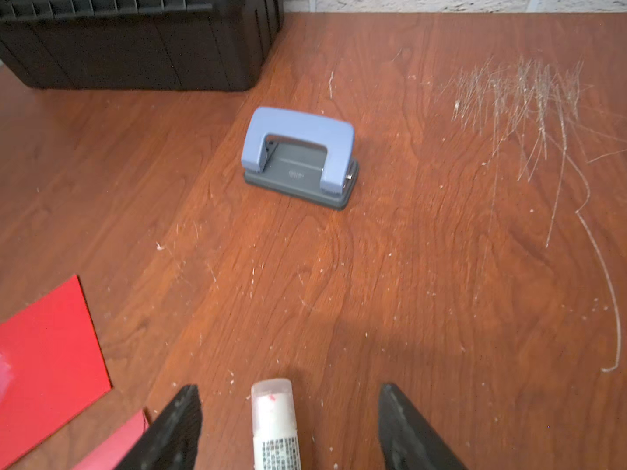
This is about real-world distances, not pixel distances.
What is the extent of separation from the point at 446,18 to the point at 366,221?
352mm

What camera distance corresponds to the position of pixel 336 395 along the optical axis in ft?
0.614

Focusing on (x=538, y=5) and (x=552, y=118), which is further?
(x=538, y=5)

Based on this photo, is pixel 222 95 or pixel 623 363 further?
pixel 222 95

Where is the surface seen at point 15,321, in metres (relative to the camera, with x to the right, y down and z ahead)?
(-0.244, 0.066, 0.222)

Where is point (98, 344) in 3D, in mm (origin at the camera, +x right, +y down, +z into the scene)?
(-163, 77, 210)

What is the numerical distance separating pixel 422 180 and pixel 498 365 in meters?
0.149

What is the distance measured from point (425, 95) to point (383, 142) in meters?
0.088

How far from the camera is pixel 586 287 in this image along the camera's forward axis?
21.9cm

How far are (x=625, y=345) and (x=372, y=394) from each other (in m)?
0.159

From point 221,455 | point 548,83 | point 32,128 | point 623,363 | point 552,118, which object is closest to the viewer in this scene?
point 221,455

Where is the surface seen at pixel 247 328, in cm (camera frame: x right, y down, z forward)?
(-4.9, 6.4, 21.3)

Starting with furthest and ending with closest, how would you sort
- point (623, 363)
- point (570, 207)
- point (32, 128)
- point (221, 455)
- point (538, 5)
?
1. point (538, 5)
2. point (32, 128)
3. point (570, 207)
4. point (623, 363)
5. point (221, 455)

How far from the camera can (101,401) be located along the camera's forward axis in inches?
7.45

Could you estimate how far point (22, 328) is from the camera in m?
0.219

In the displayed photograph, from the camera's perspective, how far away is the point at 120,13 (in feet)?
0.987

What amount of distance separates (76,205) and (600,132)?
1.687 feet

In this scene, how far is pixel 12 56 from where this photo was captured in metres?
0.389

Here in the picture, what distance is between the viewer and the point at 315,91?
360mm

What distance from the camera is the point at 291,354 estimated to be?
0.661ft

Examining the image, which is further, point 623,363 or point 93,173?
point 93,173

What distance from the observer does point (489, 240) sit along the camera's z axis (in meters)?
0.241

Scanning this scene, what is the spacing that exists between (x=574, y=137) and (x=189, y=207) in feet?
1.200
